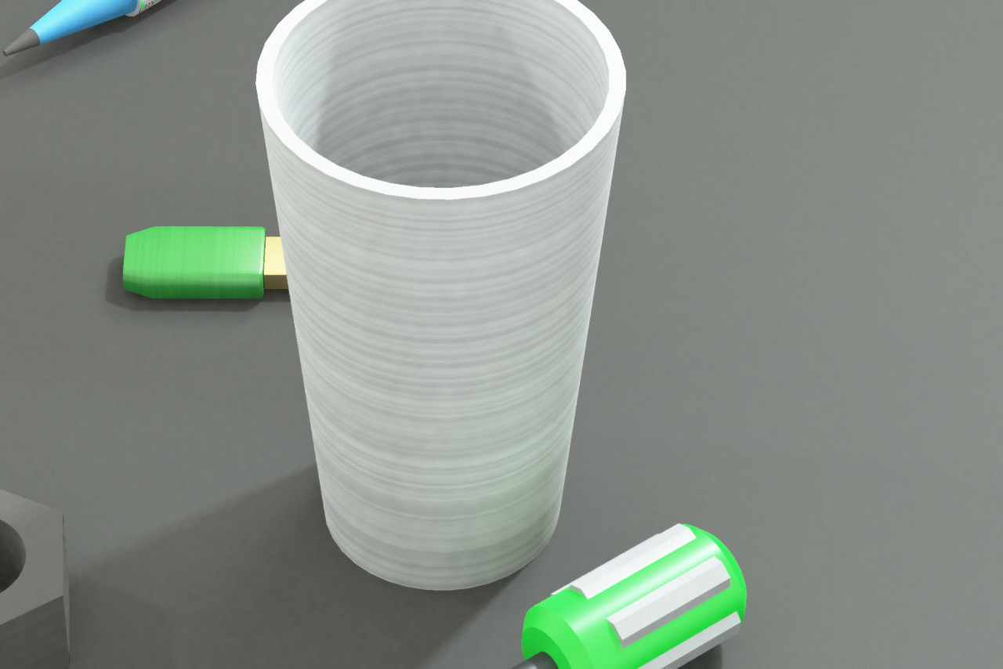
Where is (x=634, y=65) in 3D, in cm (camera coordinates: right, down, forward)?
(3.0, -6.1, 95.1)

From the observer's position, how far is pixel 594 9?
0.97 m

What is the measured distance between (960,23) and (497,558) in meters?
0.20

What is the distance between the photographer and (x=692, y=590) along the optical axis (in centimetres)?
80.2

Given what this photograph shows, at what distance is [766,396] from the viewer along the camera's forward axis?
2.866 ft

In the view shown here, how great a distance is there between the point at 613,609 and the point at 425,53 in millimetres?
112

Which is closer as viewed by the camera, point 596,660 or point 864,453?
point 596,660

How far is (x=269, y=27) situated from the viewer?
37.79 inches

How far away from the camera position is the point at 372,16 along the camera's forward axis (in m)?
0.80

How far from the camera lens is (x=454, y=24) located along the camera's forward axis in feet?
2.63

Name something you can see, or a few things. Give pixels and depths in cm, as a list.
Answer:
- USB stick (203, 262): 89.1 cm

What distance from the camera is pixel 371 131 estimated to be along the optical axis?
0.81 m

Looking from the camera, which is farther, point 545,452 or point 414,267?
point 545,452

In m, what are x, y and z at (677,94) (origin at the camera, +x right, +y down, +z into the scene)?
(0.039, -0.054, 0.944)

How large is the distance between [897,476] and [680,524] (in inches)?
2.52

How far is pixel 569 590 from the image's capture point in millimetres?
803

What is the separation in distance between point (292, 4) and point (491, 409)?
0.653 ft
